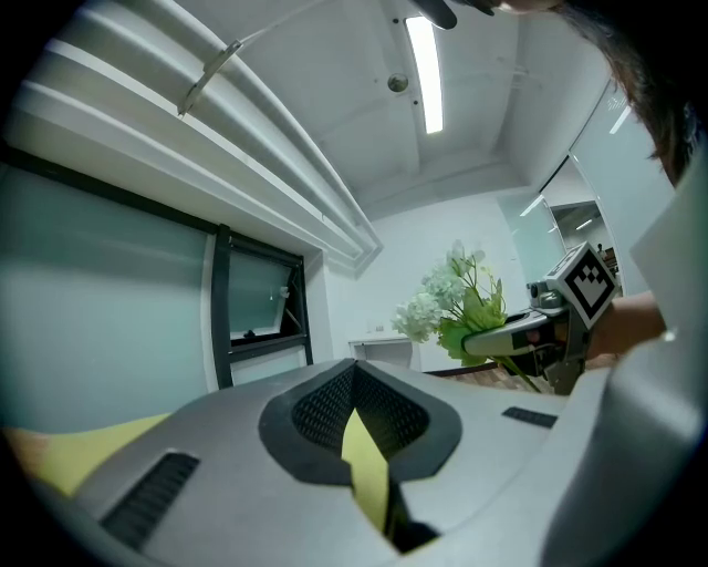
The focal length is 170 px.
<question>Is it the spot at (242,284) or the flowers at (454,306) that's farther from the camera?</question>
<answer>the spot at (242,284)</answer>
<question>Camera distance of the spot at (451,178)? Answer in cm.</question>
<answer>around 214.8 centimeters</answer>
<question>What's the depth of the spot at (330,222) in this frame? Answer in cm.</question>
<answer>around 175.4 centimeters</answer>
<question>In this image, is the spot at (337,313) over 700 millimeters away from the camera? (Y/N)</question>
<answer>Y</answer>
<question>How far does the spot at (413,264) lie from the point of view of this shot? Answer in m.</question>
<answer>around 2.272 meters</answer>
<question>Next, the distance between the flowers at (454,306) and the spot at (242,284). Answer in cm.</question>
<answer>around 153.2 centimeters</answer>
